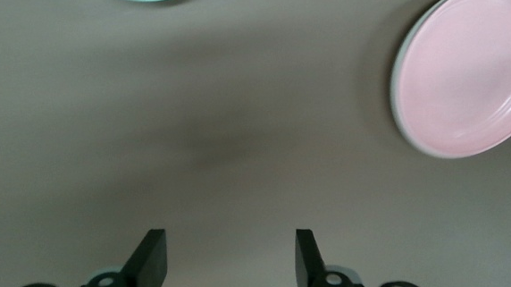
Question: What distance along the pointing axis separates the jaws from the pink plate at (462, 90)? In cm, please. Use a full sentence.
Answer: In the gripper's forward direction, the gap from the tips to the pink plate at (462, 90) measures 24.6 cm.

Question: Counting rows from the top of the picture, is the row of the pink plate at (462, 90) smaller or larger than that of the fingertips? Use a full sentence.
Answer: The row number is smaller for the pink plate at (462, 90).

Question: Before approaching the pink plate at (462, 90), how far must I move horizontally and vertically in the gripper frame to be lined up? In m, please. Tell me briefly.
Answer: Shift 0.256 m right and 0.069 m up.

